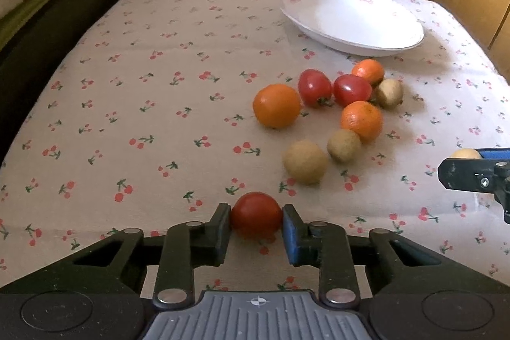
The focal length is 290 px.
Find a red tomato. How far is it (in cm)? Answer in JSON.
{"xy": [256, 214], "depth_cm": 14.4}
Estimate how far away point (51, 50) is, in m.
0.262
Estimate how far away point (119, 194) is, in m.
0.180
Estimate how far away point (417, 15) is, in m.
0.396
